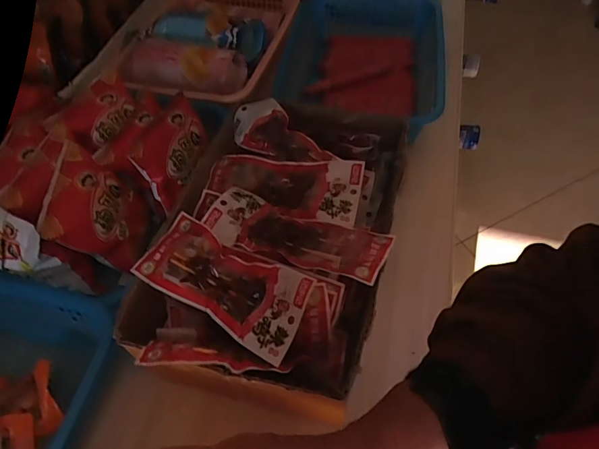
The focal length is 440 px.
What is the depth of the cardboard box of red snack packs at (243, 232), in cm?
51.0
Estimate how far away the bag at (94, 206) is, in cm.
53.6
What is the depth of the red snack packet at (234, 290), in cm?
42.7
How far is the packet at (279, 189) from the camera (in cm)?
51.9
